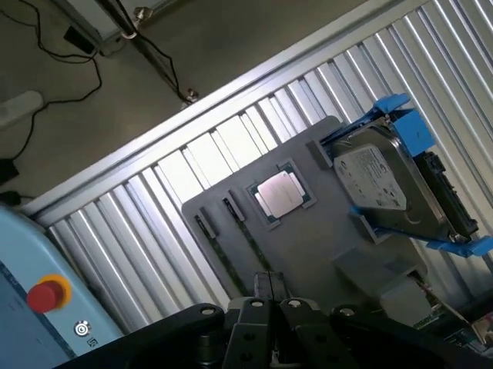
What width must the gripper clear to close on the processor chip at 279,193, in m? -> 0.048m
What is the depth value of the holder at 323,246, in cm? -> 34.4cm
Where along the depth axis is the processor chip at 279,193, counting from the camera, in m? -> 0.330m
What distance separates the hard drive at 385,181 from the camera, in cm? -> 23.9cm
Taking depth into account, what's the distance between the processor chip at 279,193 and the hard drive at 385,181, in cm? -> 11.8cm
